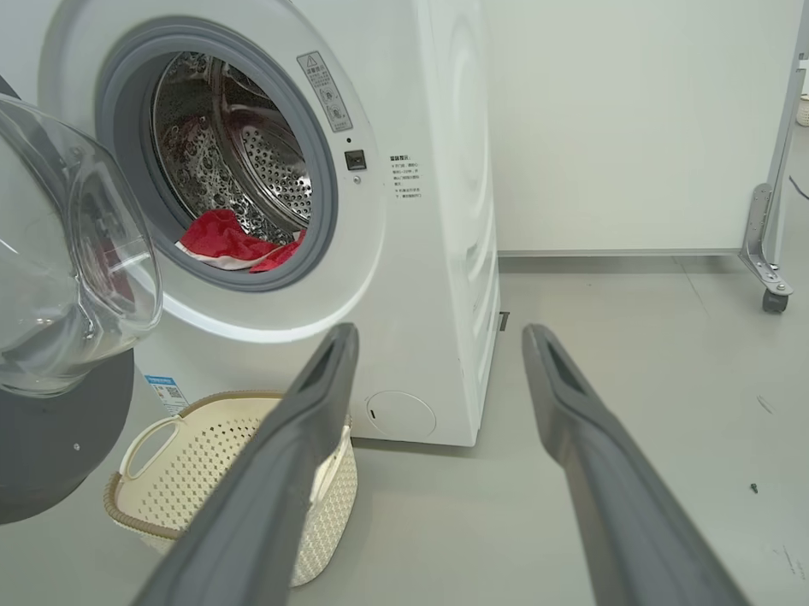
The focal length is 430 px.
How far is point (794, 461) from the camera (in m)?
0.541
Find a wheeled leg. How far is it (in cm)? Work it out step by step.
Pixel: (778, 291)
Edges: (751, 199), (773, 312)
Size in pixels = √((773 - 751)² + (312 - 199)²) = 115 px
Actual size ≈ 22.9 cm
Depth = focal length · actual size / size in pixels = 430 · 22.9 / 115 = 85.6 cm
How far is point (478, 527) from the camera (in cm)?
52.6
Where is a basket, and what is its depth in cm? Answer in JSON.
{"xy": [155, 496], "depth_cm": 52.5}
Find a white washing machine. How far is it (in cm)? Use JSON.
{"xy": [357, 64], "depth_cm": 36.7}
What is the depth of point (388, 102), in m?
0.378
